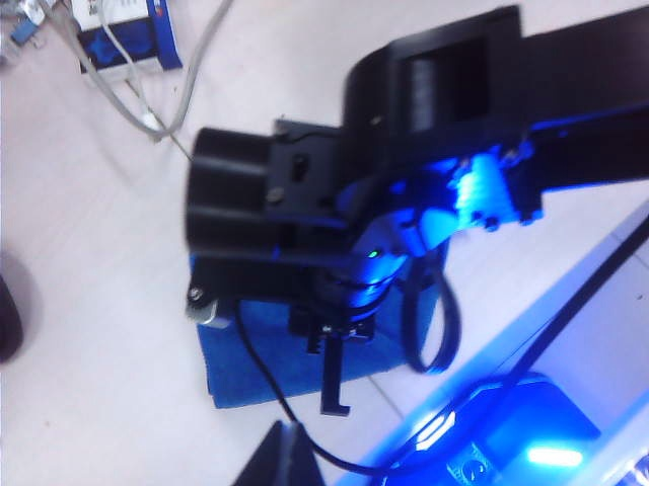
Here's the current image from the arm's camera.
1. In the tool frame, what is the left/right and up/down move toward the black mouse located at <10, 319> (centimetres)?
26.5cm to the left, 16.5cm down
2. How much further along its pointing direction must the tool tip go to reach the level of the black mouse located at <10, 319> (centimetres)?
24.3cm
